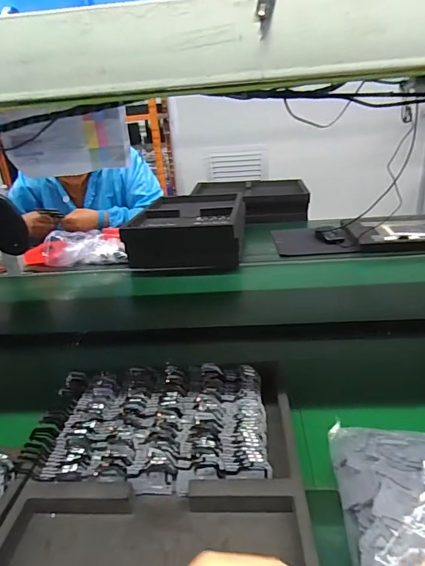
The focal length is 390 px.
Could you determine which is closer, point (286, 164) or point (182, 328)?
point (182, 328)

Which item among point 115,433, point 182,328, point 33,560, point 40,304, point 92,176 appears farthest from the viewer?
point 92,176

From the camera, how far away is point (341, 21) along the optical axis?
0.245 meters

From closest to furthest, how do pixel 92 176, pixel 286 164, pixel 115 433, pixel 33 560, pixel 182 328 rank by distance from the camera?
pixel 33 560
pixel 115 433
pixel 182 328
pixel 92 176
pixel 286 164

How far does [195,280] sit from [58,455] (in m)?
0.631

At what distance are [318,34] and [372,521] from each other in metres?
0.405

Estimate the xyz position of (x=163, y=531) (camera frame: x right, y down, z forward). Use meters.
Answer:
(-0.050, 0.253, 0.401)

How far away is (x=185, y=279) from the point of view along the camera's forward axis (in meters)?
1.039

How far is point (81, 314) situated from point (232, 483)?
2.637 feet

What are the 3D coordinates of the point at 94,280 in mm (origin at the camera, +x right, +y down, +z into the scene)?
(-324, -6, 1084)

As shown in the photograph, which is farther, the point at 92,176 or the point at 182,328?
the point at 92,176

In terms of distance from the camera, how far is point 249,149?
274.9 centimetres

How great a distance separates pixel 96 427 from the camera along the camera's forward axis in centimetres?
48.3

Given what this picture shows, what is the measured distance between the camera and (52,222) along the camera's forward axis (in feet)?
4.328

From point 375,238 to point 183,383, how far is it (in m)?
0.724

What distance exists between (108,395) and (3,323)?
29.71 inches

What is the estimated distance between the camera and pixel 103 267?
1.114m

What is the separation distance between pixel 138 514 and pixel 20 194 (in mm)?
1361

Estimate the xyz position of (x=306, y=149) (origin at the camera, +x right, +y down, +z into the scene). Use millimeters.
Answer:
(607, -863, 2547)

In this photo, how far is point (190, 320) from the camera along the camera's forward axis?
40.96 inches

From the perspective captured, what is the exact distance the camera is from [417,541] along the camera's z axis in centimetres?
32.5

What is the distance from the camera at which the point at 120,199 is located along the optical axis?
4.710 ft

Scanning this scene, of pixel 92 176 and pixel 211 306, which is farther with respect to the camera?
pixel 92 176
